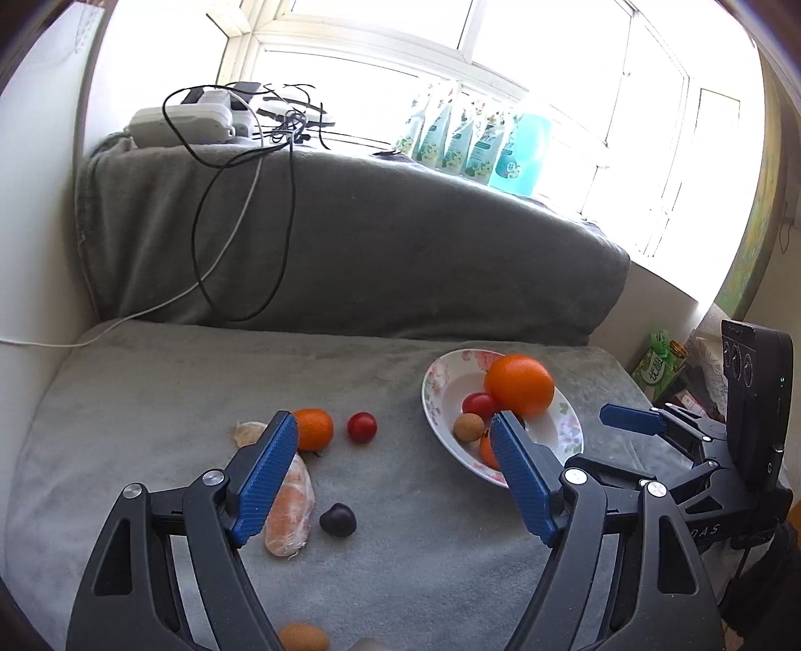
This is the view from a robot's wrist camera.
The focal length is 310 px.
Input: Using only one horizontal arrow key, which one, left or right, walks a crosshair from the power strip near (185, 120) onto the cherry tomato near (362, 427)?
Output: right
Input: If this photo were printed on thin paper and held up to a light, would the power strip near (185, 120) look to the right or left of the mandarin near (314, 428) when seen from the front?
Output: left
